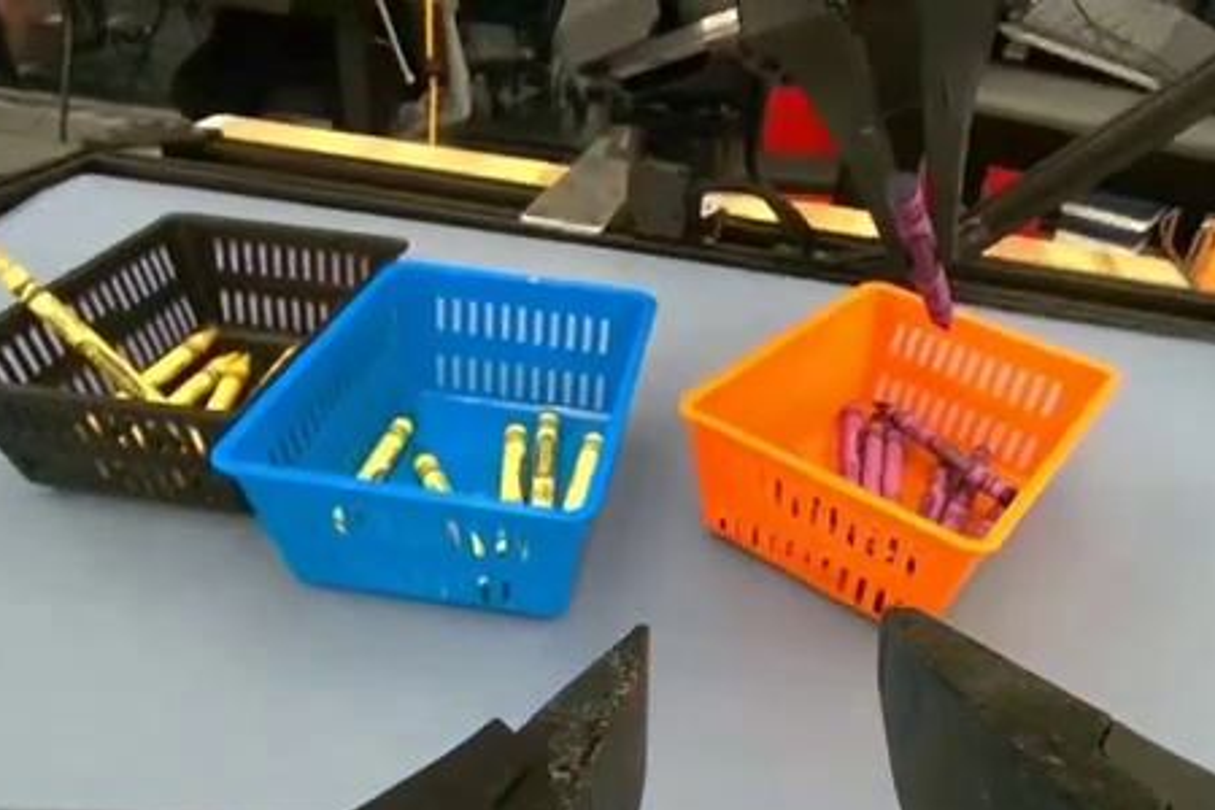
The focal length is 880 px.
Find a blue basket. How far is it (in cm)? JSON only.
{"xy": [460, 349], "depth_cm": 37.6}
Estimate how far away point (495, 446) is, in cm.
35.9
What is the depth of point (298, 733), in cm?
24.6
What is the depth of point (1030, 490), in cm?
27.4
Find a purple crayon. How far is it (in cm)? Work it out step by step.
Location: (930, 282)
Opposite edges: (900, 173), (941, 324)
Apparent size = sqrt((941 - 900)**2 + (324 - 173)**2) = 156 px
Physical size ~ 5.0 cm
Distance from the camera = focal length * physical size / apparent size = 880 * 5.0 / 156 = 28.2 cm
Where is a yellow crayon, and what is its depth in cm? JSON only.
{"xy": [41, 301], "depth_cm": 31.1}
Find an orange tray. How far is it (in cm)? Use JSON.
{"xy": [1000, 390], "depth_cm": 37.2}
